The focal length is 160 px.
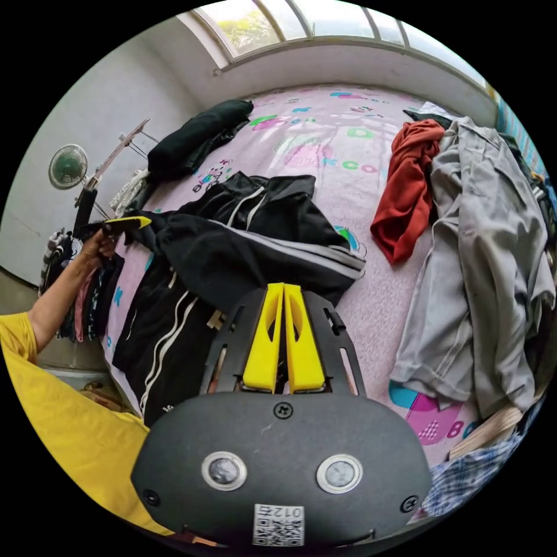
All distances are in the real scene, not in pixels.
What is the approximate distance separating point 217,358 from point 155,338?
0.36 m

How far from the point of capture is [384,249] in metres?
0.23

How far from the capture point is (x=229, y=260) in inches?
10.62

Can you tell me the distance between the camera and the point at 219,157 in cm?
48.9

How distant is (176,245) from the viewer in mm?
318

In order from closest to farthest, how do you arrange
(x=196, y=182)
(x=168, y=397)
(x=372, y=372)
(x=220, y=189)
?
1. (x=372, y=372)
2. (x=168, y=397)
3. (x=220, y=189)
4. (x=196, y=182)

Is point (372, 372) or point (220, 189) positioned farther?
point (220, 189)

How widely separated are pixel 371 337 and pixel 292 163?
1.390 feet

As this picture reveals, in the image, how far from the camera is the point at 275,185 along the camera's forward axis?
0.954ft

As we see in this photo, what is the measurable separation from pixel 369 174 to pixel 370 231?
0.551 feet

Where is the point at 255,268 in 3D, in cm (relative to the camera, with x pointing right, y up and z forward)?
(-3.9, 2.4, 25.4)

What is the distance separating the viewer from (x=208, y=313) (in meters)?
0.28

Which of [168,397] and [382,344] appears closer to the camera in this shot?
[382,344]

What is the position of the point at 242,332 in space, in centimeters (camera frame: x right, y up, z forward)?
(-1.8, -2.4, 7.7)

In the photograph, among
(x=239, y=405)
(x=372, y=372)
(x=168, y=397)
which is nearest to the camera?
(x=239, y=405)

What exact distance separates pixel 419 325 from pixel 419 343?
0.03m

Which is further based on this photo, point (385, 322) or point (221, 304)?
point (221, 304)

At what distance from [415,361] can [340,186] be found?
0.34 meters

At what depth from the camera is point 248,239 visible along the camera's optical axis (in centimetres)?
26.7

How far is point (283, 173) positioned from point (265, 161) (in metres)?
0.10

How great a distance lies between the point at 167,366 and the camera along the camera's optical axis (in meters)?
0.25

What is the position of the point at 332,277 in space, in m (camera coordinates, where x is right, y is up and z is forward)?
(0.072, 0.008, 0.216)

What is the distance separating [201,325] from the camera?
0.895 ft
